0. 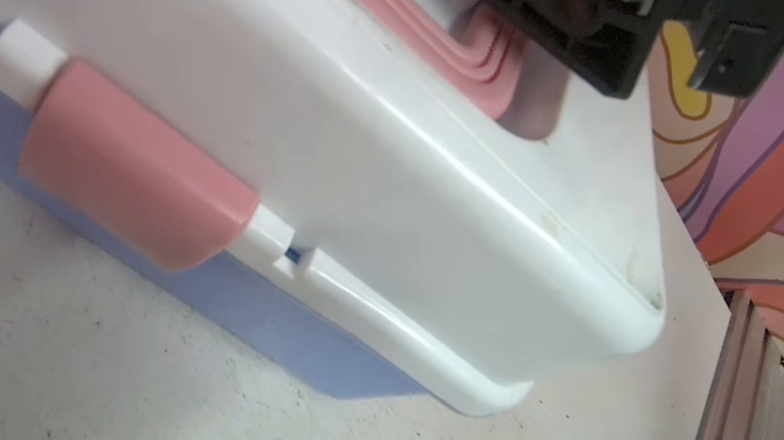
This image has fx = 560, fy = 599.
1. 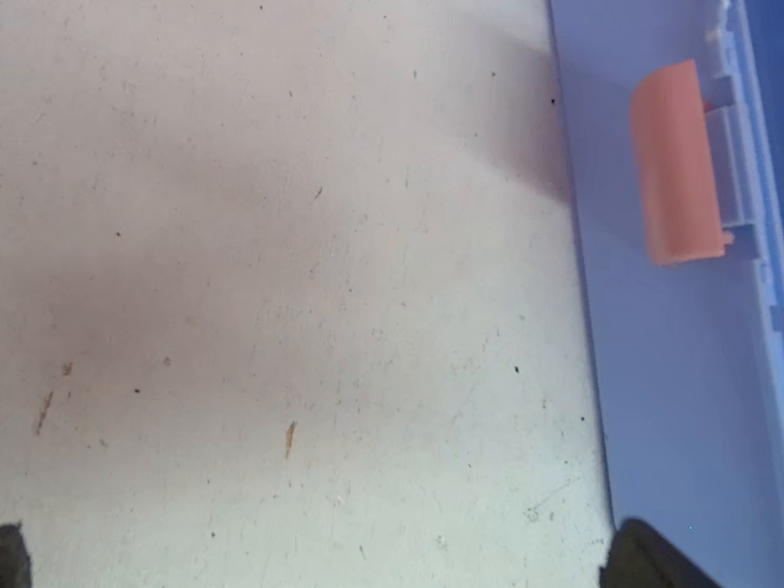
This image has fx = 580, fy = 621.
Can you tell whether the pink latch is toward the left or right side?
right
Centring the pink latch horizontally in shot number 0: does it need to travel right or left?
right
